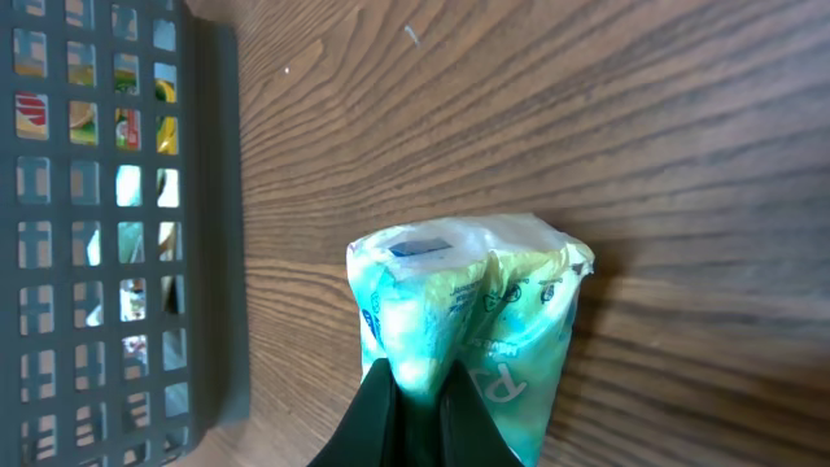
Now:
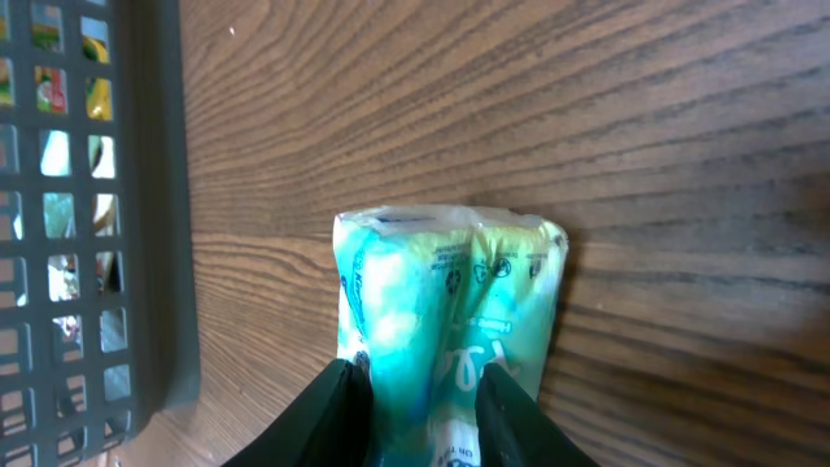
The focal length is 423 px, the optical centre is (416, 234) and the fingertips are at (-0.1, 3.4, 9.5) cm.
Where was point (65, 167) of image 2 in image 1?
[136, 198]
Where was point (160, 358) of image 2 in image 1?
[214, 378]
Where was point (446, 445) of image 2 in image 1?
out of view
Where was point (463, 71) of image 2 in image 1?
[512, 112]
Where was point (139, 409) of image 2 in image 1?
[195, 425]
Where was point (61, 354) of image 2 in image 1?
[125, 370]
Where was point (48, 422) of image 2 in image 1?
[116, 435]
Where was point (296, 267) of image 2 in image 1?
[346, 294]
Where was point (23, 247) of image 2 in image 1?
[100, 271]
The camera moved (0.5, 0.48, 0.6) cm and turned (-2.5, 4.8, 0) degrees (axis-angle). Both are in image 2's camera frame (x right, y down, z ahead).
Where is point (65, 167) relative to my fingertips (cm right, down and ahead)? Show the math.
Same point in image 1: (136, 198)
Lens distortion: small, but the point shifts too little to triangulate reliably
Estimated depth ~ 24.8 cm
Right of the camera ~ -20.9 cm
Down from the camera ~ -3.9 cm
Offset = (right, down, depth) - fingertips = (-20.9, -3.9, 24.8) - (-0.1, 3.4, 9.5) = (-20.8, -7.3, 15.3) cm
Between the fingers? no
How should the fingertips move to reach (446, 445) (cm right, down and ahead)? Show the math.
Same point in image 1: out of view, so can't triangulate
Estimated depth ~ 9.3 cm
Right of the camera = (x - centre x) * depth / focal length = (446 - 416) * 9.3 / 423 = 0.7 cm
Down from the camera = (y - centre y) * depth / focal length = (445 - 234) * 9.3 / 423 = 4.6 cm
Offset = (right, down, depth) - fingertips = (0.7, 4.6, 9.3) - (-0.1, 3.4, 9.5) = (0.8, 1.2, -0.2) cm
Between the fingers? maybe
